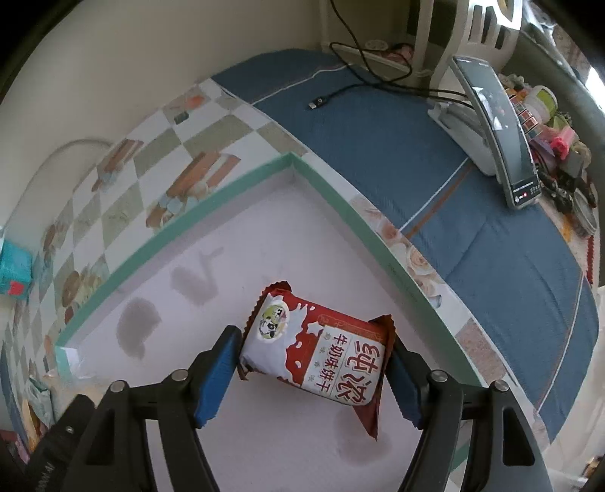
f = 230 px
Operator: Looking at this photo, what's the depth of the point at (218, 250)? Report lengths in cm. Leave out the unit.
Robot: 16.0
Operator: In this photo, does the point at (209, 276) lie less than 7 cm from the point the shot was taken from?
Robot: No
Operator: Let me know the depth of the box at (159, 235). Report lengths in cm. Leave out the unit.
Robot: 14.0
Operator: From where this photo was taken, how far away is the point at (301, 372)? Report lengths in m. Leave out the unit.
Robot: 0.091
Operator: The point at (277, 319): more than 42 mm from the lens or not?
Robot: Yes
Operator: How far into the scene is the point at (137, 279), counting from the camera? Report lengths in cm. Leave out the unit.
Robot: 15.2
